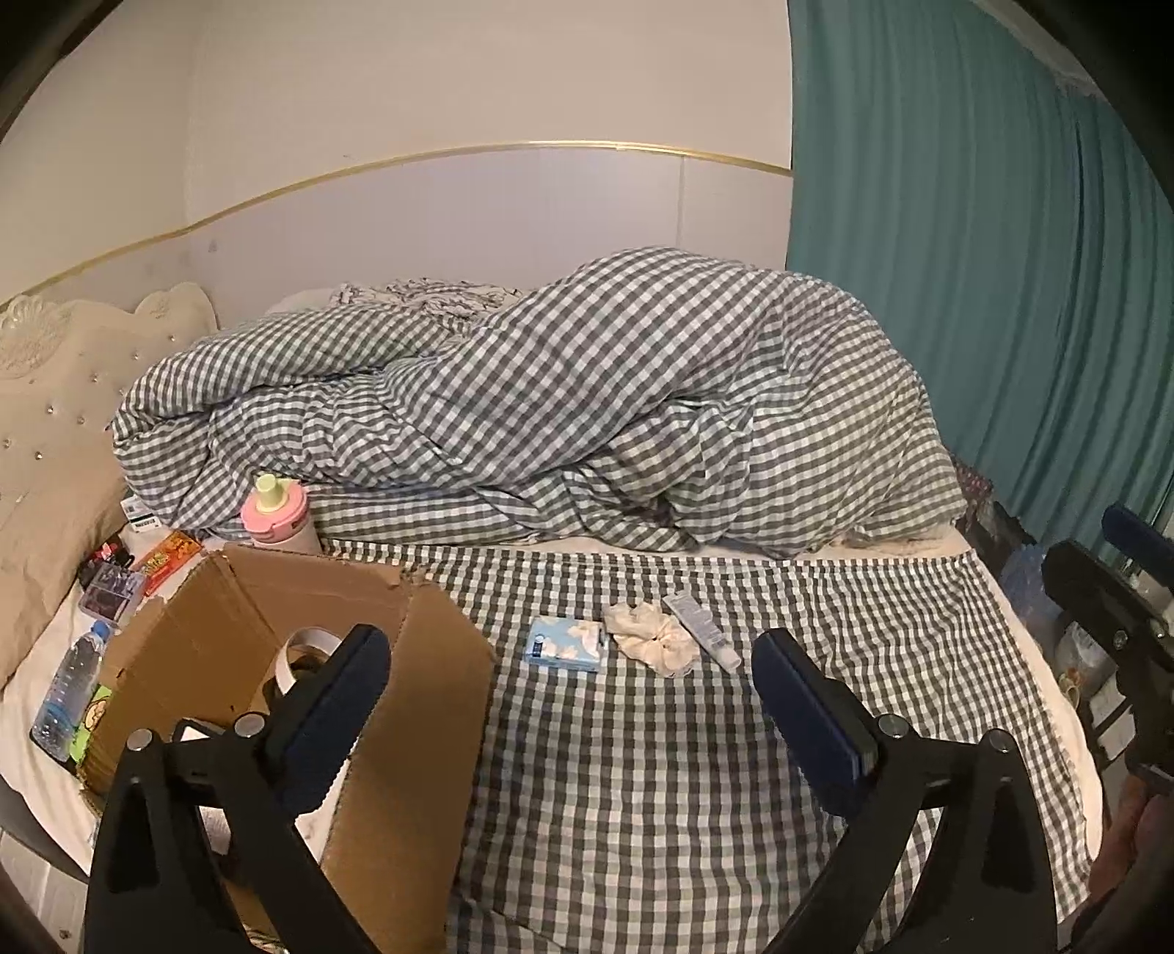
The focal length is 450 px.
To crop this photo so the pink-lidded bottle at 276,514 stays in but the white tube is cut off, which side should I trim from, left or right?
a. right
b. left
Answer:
a. right
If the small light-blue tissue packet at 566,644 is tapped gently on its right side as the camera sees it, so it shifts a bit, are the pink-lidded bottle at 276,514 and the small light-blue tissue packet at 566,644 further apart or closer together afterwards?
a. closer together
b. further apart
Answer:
a. closer together
